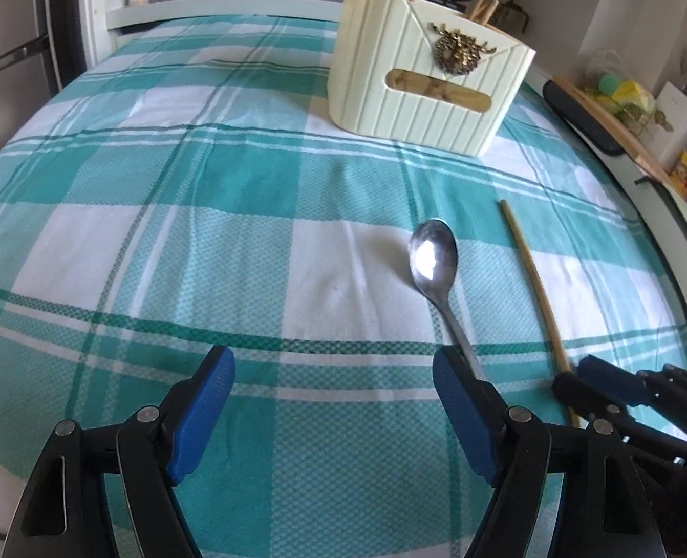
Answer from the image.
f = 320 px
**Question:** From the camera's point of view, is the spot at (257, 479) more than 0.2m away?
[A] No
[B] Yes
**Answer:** A

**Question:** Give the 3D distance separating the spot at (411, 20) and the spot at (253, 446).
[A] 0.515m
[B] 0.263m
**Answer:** B

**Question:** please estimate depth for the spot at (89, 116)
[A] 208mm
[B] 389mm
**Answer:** A

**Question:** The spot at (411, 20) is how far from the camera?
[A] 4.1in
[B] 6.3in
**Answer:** B

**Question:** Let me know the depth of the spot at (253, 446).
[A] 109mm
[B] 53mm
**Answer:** A

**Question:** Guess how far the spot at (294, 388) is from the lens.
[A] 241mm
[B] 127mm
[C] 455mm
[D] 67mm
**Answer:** B

